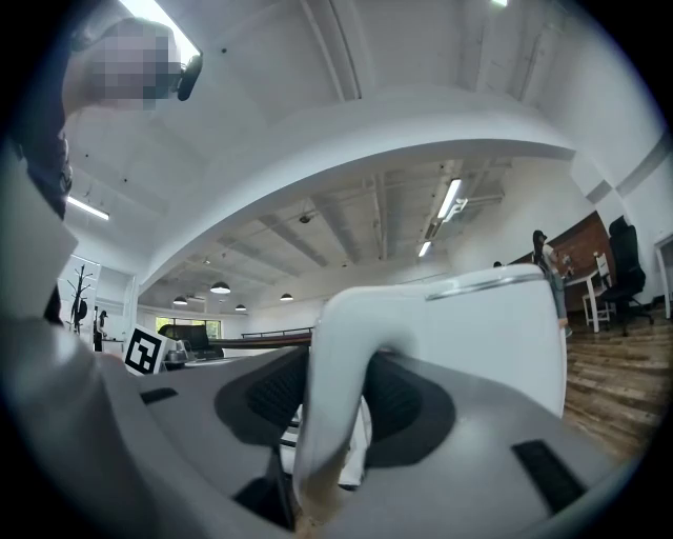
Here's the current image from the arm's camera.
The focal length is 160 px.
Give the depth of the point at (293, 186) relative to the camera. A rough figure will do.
128cm
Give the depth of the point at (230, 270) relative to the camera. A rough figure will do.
563cm
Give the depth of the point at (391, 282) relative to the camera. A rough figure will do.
675cm
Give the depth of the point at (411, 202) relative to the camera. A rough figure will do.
378cm
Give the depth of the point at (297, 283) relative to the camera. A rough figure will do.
761cm
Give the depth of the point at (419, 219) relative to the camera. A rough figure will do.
456cm
